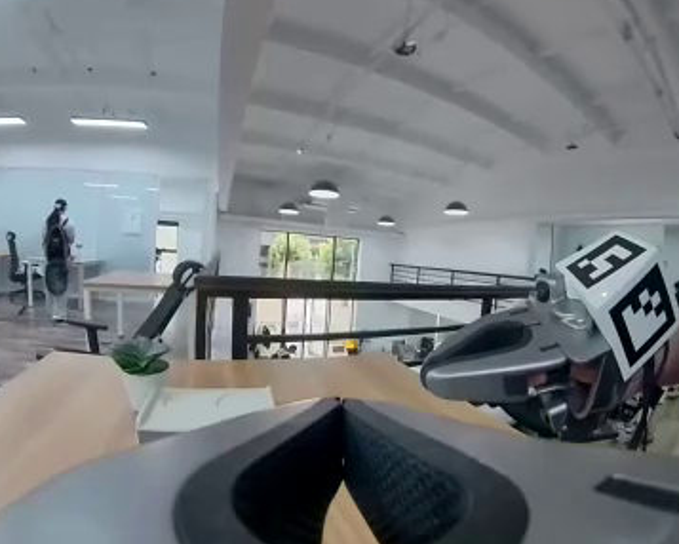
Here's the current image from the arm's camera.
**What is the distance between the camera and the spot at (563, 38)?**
Approximately 212.7 centimeters.

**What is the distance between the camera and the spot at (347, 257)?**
Approximately 707.5 centimeters.

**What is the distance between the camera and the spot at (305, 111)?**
Approximately 440.2 centimeters.

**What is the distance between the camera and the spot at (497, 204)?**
Approximately 617.8 centimeters.

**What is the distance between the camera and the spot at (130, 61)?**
Approximately 305.0 centimeters.

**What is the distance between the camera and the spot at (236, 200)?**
Approximately 639.8 centimeters.

